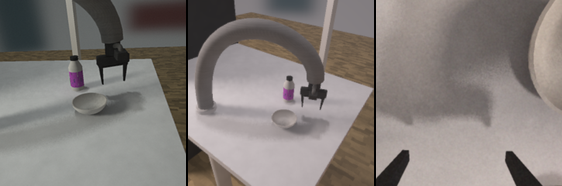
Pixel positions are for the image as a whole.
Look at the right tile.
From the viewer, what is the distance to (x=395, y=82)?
0.463 ft

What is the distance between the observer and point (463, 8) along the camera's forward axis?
5.22 inches

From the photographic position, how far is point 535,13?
5.40 inches

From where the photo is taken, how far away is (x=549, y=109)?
156mm

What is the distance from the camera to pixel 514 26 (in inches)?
5.44

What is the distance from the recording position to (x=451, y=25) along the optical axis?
0.135 meters

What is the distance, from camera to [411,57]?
138 mm

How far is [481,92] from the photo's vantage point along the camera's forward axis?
0.148 metres

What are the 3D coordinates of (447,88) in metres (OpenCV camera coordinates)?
(-0.022, -0.004, 0.145)

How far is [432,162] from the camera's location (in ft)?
0.527
